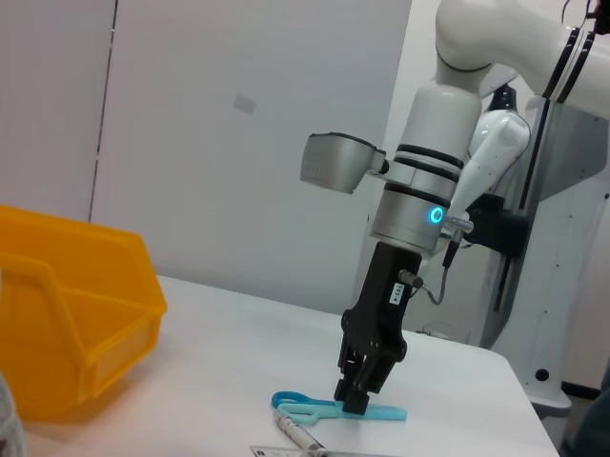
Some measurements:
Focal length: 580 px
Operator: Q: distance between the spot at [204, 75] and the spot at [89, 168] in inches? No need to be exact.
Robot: Around 8 inches.
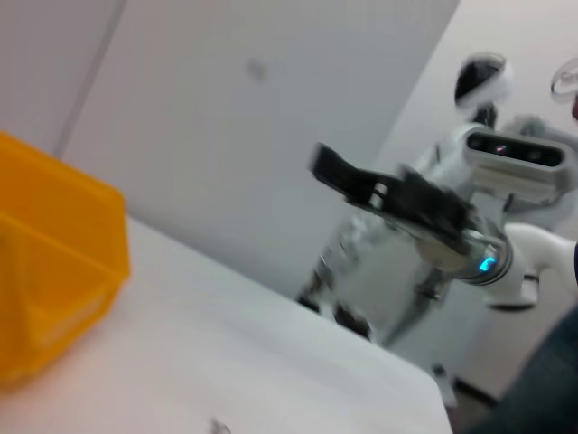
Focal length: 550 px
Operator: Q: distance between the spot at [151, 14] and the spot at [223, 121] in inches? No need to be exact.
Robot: Around 6 inches.
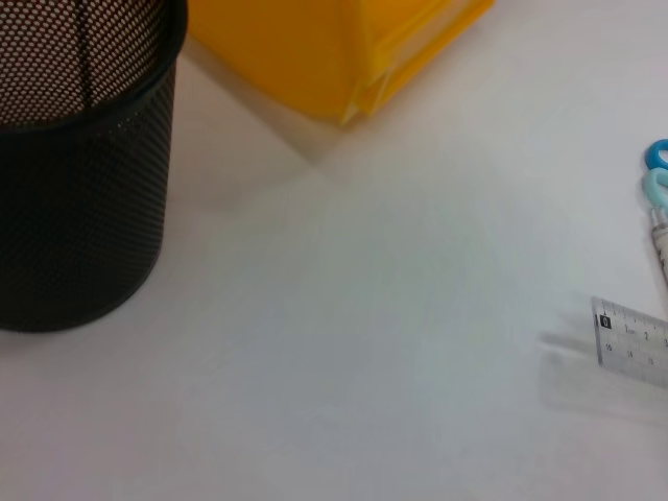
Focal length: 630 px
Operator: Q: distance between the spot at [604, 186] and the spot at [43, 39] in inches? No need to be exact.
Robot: Around 10 inches.
